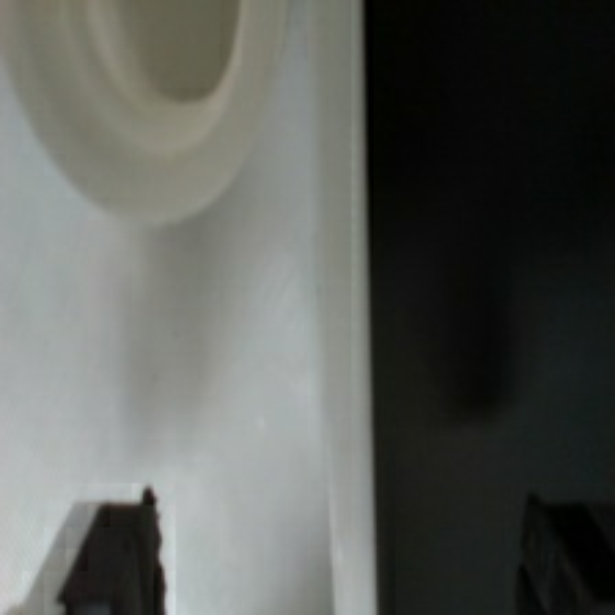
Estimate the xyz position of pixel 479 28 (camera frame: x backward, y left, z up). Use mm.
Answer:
(-94, -36, 33)

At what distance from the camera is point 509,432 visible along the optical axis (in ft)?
0.38

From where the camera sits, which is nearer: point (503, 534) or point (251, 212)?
point (251, 212)

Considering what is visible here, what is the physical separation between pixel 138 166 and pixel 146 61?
13 mm

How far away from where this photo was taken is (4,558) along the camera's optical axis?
124 mm

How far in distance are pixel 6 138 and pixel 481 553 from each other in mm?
136

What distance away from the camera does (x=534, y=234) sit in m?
0.10

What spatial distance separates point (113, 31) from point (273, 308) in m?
0.05

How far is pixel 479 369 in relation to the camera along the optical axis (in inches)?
4.42

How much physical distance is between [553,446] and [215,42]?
104mm

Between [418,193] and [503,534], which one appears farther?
[503,534]

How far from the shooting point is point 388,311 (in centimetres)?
10.6

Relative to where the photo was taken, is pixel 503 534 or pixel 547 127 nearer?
pixel 547 127

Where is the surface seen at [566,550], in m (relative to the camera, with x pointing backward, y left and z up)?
(-0.073, -0.043, -0.023)

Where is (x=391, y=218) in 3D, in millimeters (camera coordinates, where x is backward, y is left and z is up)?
(-102, -19, 11)

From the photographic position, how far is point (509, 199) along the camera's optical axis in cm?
10.2

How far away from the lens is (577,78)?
0.316 feet

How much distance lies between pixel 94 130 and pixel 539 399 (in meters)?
0.11

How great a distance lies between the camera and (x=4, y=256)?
105mm

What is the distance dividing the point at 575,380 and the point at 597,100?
1.59 inches

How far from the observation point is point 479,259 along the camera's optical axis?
106 millimetres
